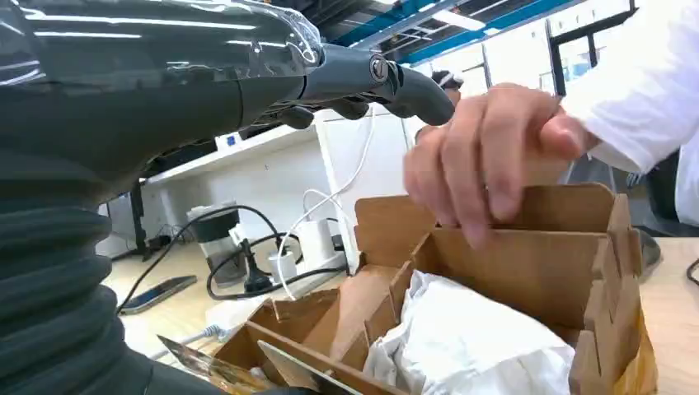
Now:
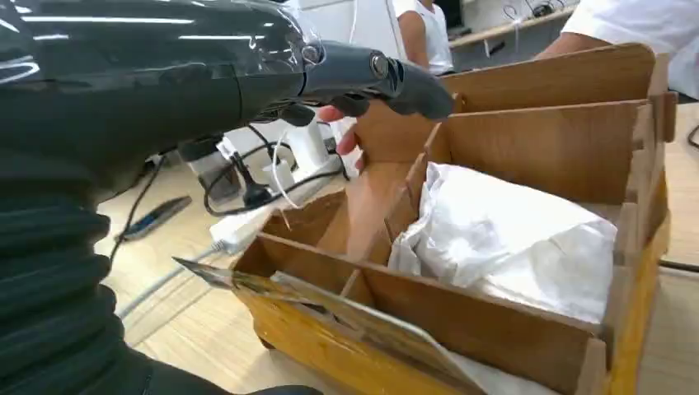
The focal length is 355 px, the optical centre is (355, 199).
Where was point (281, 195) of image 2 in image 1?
[281, 286]
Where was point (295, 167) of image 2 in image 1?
[301, 260]
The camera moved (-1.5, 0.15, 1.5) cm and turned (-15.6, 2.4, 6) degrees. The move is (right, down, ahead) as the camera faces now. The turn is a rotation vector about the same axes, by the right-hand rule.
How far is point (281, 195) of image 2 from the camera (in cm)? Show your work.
In image 1: (281, 286)
Lens distortion: small
Corrected for the turn = (281, 286) rotated by (15.6, -2.4, -6) degrees = (272, 196)
Shift in x = 272 - 281 = -9 px, too small to triangulate
Depth ~ 45.5 cm
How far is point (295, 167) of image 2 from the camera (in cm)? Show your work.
In image 1: (301, 260)
Lens distortion: small
Corrected for the turn = (301, 260) rotated by (15.6, -2.4, -6) degrees = (288, 169)
Shift in x = 288 - 295 = -7 px, too small to triangulate
Depth ~ 55.4 cm
